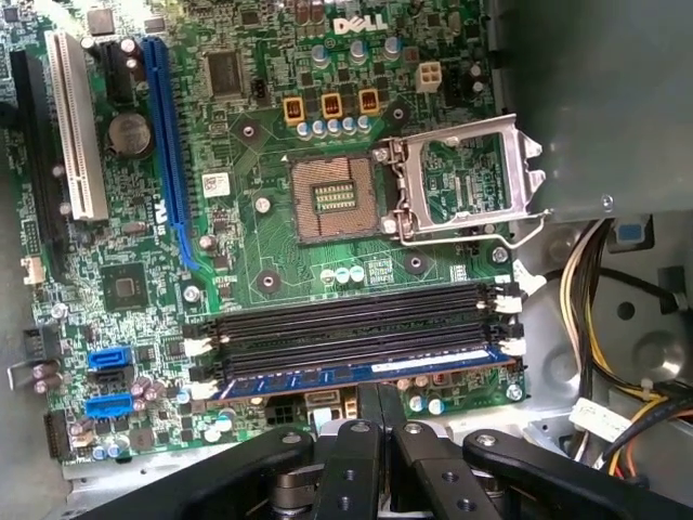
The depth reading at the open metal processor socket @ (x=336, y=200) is 8.4 in.
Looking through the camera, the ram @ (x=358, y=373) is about 7.9 in away.
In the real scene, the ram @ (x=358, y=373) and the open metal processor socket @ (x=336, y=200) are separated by 3.3 in, point to point.
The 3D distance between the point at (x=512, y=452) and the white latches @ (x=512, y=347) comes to 4.2 in.
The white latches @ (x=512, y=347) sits 7.9 in from the camera.
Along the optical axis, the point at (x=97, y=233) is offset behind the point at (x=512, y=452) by 4.3 in.
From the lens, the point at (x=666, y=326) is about 9.2 in away.
